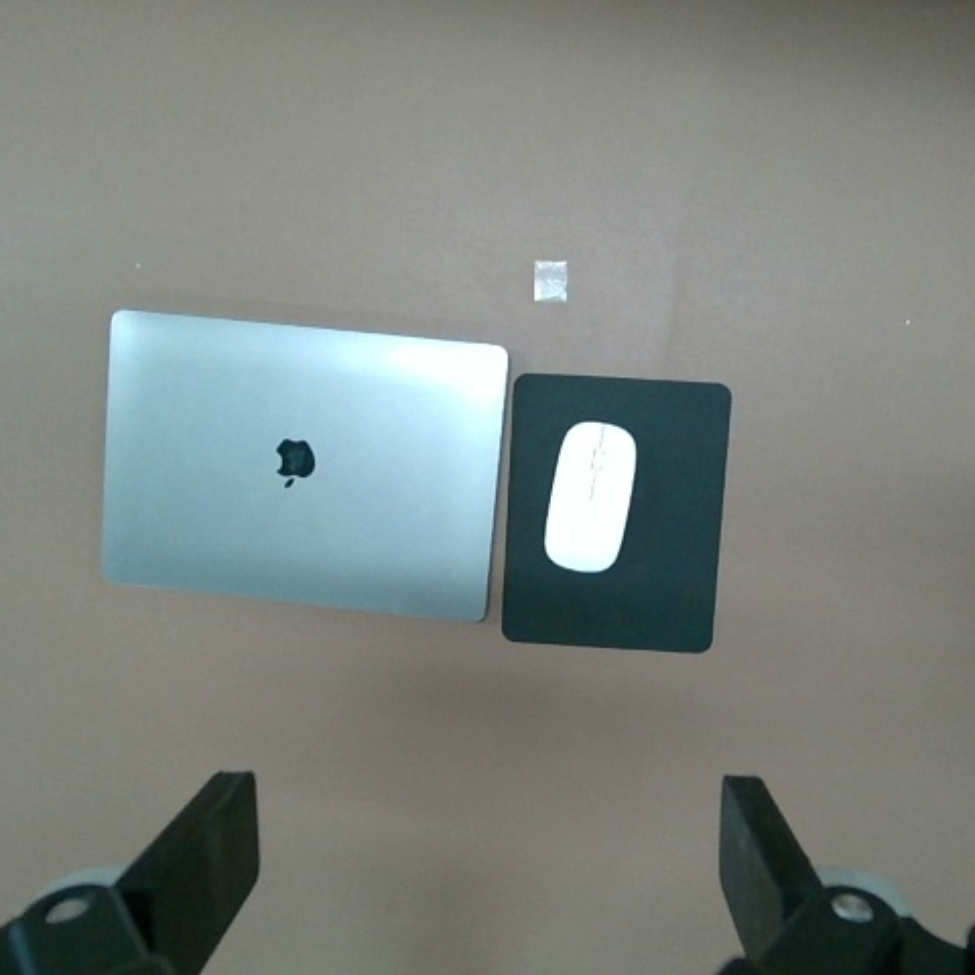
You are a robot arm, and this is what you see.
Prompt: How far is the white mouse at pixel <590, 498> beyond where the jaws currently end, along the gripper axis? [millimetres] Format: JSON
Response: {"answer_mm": 441}

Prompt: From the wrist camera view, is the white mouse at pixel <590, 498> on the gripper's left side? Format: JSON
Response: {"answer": false}

